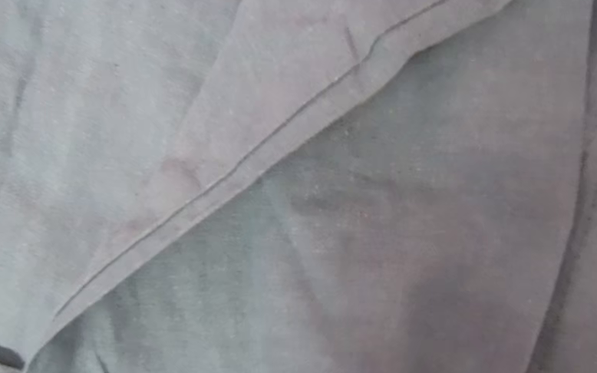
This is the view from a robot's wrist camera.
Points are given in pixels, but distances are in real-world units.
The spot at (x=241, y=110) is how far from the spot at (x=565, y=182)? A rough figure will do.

Around 10 centimeters

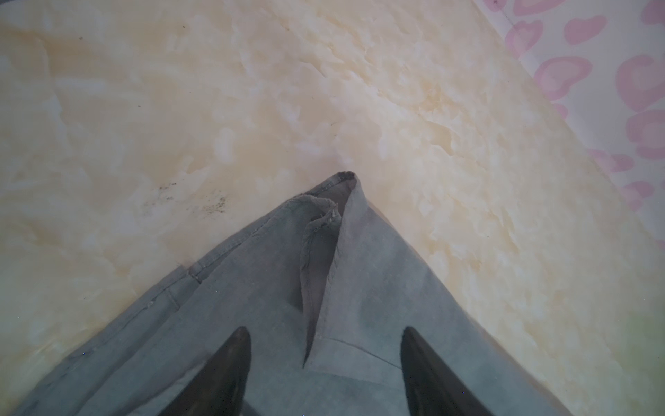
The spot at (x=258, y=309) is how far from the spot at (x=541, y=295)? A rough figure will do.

Around 29 centimeters

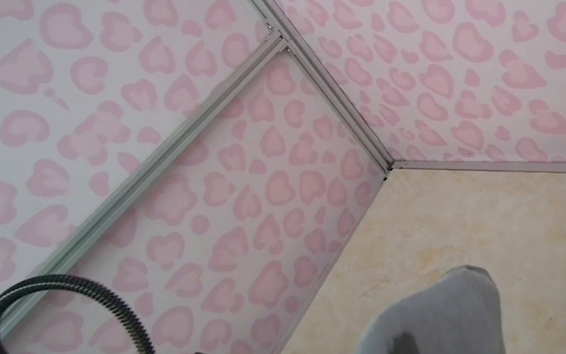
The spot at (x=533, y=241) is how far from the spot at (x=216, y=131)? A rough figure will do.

Around 61 centimeters

